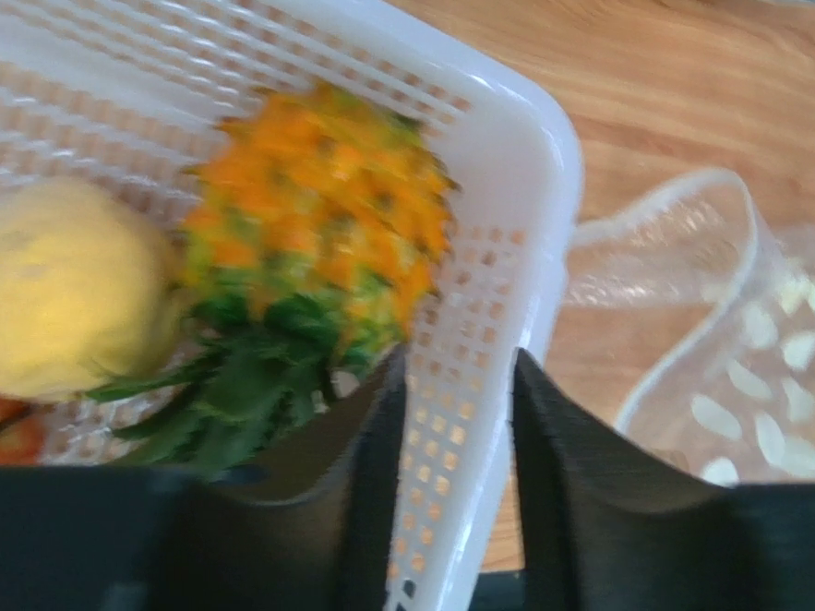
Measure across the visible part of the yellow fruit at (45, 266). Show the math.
Actual span ≈ 6.9 cm
Opposite edges: (18, 192), (90, 389)
Span in pixels = √((90 - 18)² + (389 - 192)²) = 210 px
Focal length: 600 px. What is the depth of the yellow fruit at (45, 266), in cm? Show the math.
Distance = focal length · actual span / span in pixels = 600 · 6.9 / 210 = 19.7 cm
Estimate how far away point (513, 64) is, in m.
0.34
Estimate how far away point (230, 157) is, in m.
0.21
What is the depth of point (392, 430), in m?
0.10
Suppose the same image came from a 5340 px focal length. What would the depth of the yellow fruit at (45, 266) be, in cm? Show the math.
Distance = focal length · actual span / span in pixels = 5340 · 6.9 / 210 = 175.5 cm
